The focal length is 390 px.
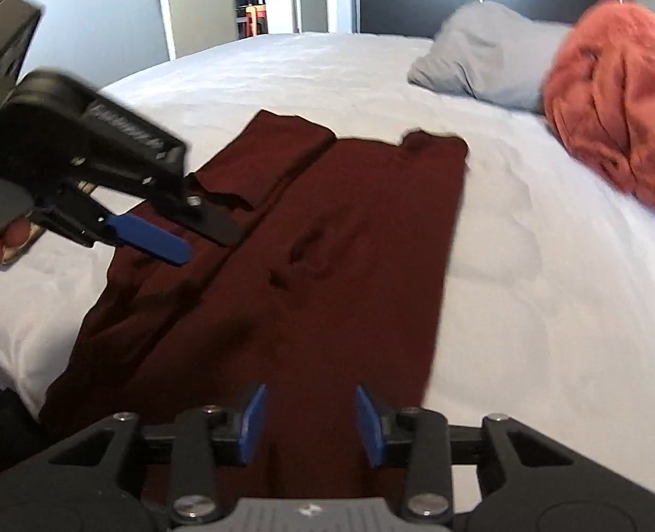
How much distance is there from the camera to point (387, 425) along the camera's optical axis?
94 mm

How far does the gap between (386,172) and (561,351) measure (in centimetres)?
25.2

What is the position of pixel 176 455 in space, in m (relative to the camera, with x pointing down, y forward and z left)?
(0.037, 0.068, 0.030)

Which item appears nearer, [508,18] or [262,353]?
[262,353]

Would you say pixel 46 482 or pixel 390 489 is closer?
pixel 46 482

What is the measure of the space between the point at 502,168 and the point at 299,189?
25.8 centimetres

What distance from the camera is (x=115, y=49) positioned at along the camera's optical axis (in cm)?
166.0

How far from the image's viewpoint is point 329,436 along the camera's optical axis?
0.630ft

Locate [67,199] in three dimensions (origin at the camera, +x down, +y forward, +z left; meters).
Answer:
(-0.039, 0.180, 0.140)

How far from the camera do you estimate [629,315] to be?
25.9 centimetres

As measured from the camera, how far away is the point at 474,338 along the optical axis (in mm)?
251

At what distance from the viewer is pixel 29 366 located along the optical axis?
0.240m

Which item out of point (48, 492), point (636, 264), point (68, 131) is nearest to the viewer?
point (48, 492)

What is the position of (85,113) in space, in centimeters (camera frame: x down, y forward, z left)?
(-5.9, 12.0, 8.9)

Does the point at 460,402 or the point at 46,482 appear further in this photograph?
the point at 460,402

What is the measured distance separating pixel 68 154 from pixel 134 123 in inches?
1.18

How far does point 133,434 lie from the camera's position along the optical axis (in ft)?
0.241

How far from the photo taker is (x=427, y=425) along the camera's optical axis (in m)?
0.086

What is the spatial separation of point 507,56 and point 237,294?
0.751 meters

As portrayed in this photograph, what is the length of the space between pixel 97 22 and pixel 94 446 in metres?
2.216

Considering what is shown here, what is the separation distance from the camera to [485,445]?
0.080 meters

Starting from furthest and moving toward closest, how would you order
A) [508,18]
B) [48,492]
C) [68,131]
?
[508,18]
[68,131]
[48,492]

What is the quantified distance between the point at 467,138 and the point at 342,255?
34.7 cm
